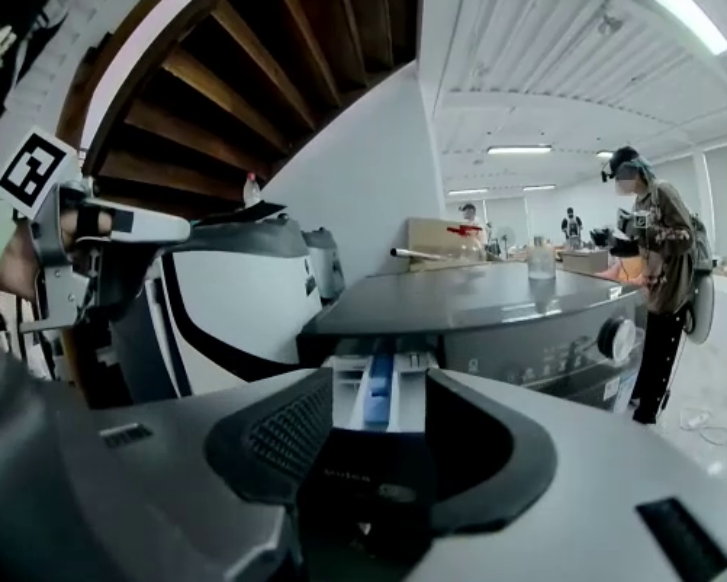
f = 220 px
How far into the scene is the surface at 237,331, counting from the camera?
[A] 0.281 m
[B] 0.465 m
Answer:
B
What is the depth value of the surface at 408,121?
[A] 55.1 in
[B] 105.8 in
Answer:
A
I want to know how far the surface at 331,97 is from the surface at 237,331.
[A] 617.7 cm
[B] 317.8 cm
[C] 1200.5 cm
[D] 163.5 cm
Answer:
D
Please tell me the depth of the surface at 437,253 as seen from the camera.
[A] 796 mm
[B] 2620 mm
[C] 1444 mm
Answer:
C
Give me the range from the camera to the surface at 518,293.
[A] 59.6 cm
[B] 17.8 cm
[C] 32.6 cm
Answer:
C
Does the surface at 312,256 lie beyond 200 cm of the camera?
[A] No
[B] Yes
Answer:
A
